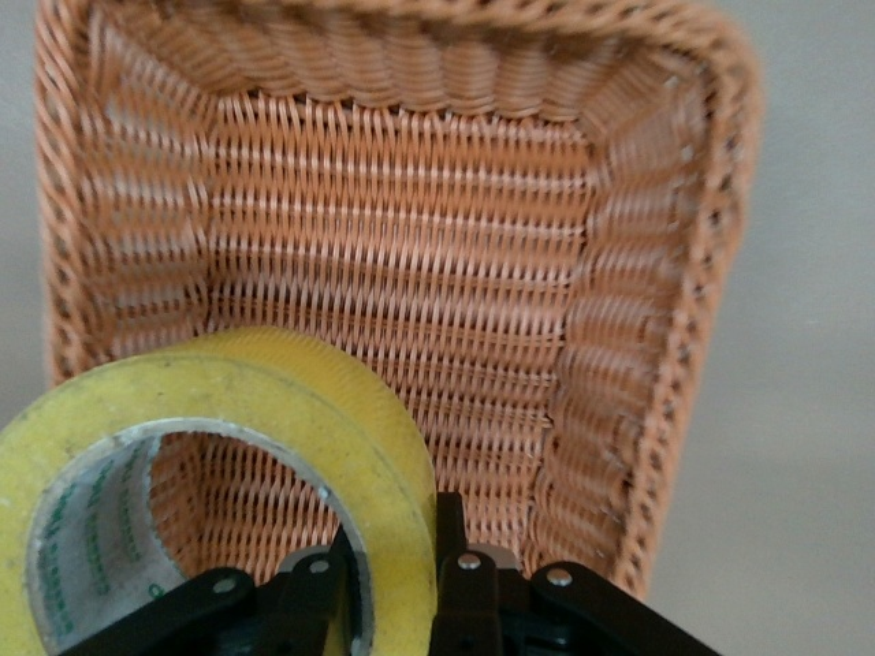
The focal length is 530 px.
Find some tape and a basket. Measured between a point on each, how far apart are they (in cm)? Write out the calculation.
Tape: pixel (84, 554), depth: about 13.6 cm
Basket: pixel (484, 194), depth: about 23.7 cm
Difference across the image: about 16.3 cm
Depth difference = 23.7 - 13.6 = 10.1 cm
Total distance = sqrt(difference across the image^2 + depth difference^2) = sqrt(16.3^2 + 10.1^2) = 19.2 cm
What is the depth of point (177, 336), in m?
0.245
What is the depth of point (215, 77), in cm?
21.9
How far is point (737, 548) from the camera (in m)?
0.272
